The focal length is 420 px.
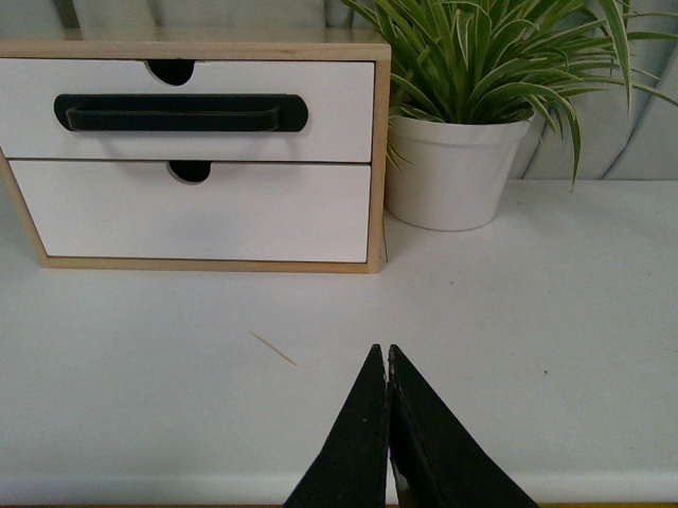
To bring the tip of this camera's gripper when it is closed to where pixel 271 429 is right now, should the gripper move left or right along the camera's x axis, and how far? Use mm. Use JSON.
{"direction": "left", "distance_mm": 52}

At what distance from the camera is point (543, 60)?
40.8 cm

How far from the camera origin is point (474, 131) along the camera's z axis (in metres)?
0.42

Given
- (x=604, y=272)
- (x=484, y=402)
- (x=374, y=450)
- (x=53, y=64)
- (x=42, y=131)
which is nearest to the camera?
(x=374, y=450)

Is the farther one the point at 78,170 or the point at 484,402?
the point at 78,170

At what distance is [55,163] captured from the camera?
0.37m

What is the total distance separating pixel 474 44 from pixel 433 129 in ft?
0.27

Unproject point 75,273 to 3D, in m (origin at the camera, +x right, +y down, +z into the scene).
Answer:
(-0.272, 0.015, 0.432)

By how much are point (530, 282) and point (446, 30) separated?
25.7 cm

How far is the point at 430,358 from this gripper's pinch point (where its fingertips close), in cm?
24.4

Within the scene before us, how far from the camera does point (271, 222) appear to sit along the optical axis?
0.40 m

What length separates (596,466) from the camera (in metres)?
0.25

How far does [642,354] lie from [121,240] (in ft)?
1.55

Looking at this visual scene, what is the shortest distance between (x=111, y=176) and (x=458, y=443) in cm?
39.1

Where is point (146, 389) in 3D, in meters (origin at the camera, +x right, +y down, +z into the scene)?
(-0.140, 0.095, 0.304)

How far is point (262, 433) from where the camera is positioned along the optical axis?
272 mm

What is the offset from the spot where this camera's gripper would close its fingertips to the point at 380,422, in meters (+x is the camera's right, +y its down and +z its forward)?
(-0.001, 0.006, -0.027)

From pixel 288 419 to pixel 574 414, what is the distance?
0.19m

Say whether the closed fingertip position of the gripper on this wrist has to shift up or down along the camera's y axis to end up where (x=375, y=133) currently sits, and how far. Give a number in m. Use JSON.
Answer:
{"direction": "up", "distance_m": 0.125}

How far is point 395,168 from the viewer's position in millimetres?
486

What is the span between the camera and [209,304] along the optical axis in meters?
0.39

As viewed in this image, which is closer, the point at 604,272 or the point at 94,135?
the point at 94,135

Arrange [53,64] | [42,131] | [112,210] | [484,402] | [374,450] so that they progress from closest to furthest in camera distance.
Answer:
[374,450] < [484,402] < [53,64] < [42,131] < [112,210]

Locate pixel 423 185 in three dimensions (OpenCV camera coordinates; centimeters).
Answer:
(9.5, -8.3, 47.6)

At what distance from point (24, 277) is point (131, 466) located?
0.28 m

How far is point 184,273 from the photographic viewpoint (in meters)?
0.43

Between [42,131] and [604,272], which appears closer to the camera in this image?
[42,131]
